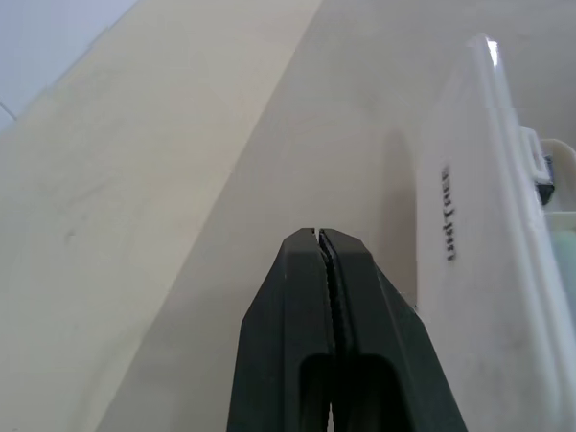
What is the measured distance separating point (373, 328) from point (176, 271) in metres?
0.180

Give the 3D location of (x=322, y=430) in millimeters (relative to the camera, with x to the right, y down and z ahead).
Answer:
(6, 36, 63)

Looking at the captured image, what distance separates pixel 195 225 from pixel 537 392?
195 millimetres

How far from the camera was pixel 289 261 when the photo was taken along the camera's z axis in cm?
7.4

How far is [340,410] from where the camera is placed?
0.064m

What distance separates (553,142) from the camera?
155 mm

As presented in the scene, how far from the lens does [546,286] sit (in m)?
0.084

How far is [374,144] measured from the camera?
252 millimetres

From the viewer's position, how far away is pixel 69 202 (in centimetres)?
26.5

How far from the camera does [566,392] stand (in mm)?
86

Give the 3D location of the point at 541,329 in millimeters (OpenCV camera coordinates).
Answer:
(55, 24, 80)

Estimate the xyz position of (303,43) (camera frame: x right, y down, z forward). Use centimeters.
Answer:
(1.4, -15.8, 34.2)

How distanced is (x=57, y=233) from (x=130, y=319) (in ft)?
0.300

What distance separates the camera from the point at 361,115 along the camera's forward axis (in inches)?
10.74

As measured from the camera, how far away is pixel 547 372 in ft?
0.273

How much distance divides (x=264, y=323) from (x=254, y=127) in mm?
237

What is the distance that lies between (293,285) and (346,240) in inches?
0.80

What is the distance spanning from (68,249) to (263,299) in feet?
0.728
